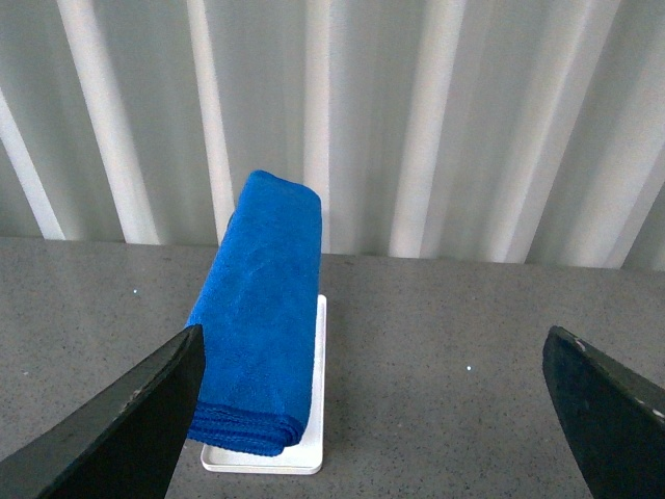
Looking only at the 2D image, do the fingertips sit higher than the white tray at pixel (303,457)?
Yes.
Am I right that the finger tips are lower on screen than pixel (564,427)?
No.
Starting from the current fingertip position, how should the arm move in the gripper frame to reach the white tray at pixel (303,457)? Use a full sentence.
The fingertips will meet the white tray at pixel (303,457) after a gripper-frame move of 34mm to the left, 276mm down and 154mm forward.
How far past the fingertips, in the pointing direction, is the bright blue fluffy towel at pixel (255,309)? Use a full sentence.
The fingertips would come level with the bright blue fluffy towel at pixel (255,309) after a forward move of 185mm.
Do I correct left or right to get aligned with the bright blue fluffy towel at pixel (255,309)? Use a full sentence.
The side of the gripper that the bright blue fluffy towel at pixel (255,309) is on is the left.
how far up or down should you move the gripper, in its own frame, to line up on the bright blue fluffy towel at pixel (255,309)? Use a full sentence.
For the arm to point straight at the bright blue fluffy towel at pixel (255,309), its up/down shift in the gripper's frame is 131mm down.
